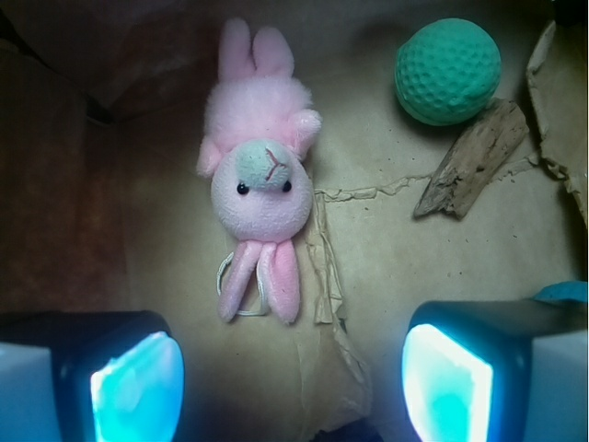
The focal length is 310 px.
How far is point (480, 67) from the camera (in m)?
0.102
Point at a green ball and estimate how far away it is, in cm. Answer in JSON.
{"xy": [448, 64], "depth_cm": 10.4}
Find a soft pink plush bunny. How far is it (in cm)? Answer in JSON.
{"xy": [262, 128], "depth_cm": 10.6}
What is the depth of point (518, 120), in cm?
11.6
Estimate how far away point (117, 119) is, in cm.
14.2
